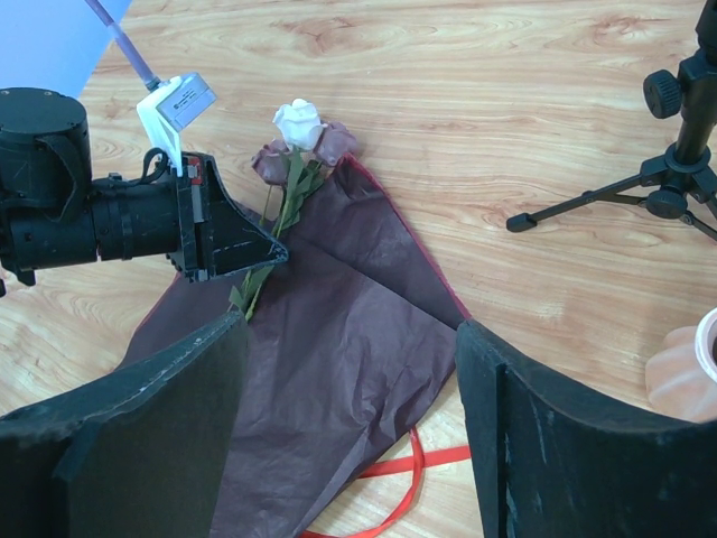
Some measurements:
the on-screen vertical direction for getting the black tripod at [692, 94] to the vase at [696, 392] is down
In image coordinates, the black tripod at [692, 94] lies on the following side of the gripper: right.
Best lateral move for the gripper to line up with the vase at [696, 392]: right.
